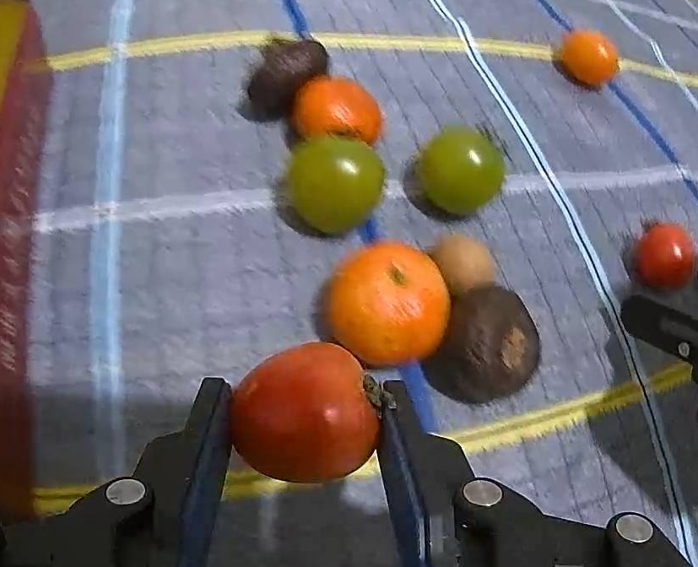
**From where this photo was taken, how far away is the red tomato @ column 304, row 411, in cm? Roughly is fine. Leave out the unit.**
10

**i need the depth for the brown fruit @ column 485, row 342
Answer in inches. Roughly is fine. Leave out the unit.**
6

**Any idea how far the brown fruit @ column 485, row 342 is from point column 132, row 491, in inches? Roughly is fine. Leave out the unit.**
5

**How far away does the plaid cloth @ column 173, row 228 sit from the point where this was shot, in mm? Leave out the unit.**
192

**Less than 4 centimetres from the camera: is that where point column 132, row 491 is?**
No.

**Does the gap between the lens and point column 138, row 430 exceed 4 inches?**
Yes.

